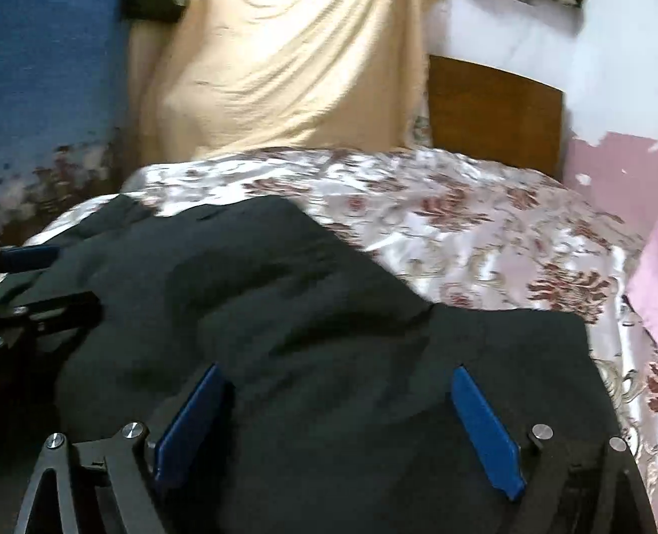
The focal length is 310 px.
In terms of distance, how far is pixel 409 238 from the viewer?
1.608ft

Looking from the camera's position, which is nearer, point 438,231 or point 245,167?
point 438,231

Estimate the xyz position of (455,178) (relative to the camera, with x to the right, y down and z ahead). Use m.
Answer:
(0.453, -0.321, 1.011)

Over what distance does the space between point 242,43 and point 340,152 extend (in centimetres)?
69.9

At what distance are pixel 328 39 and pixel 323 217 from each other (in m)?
0.969

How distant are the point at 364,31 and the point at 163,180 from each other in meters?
1.030

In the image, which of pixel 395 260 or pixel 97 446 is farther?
pixel 395 260

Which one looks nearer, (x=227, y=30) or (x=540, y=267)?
(x=540, y=267)

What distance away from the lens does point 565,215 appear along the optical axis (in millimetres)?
679

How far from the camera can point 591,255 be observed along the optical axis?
0.431m

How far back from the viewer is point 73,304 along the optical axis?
113 millimetres

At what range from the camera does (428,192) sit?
0.624m

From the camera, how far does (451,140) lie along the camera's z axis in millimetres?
1281

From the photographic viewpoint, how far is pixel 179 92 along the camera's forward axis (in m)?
0.983

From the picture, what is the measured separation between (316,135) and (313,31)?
525 millimetres

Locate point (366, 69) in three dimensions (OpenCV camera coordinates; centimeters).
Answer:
(14.3, -78.8, 104.0)

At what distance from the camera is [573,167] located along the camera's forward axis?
110.0cm

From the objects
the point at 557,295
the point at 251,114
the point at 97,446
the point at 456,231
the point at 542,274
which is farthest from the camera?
the point at 251,114

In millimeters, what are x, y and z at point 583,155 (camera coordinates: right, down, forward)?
(1181, -542, 1004)

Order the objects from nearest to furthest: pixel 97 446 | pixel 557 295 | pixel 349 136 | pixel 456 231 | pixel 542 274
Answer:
1. pixel 97 446
2. pixel 557 295
3. pixel 542 274
4. pixel 456 231
5. pixel 349 136

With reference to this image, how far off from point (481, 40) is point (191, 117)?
1.386 m

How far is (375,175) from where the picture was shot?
0.874 metres
